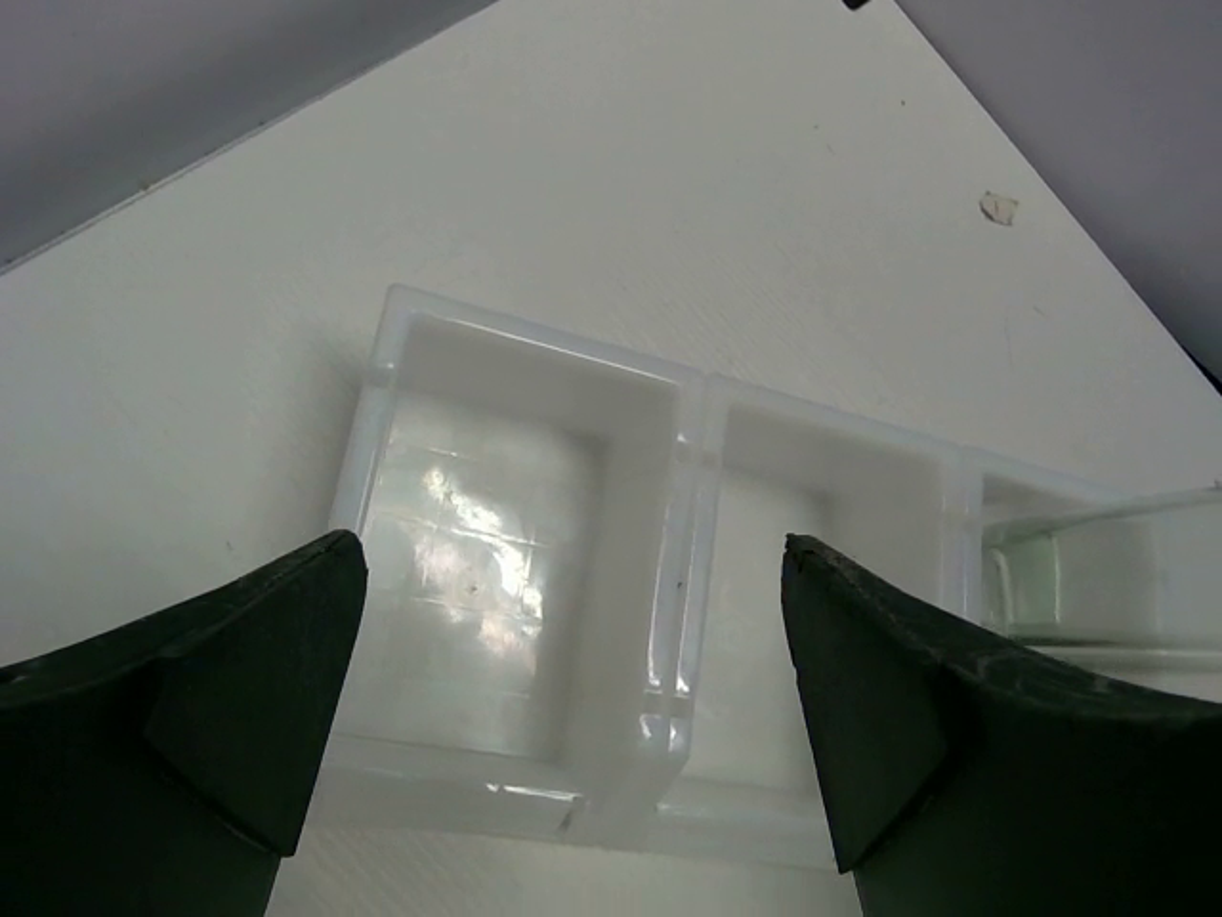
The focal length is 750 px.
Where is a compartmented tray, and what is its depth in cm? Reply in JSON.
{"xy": [569, 507], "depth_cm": 33.6}
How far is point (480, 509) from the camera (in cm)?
32.3
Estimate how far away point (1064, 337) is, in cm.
46.4
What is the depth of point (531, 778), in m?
0.273
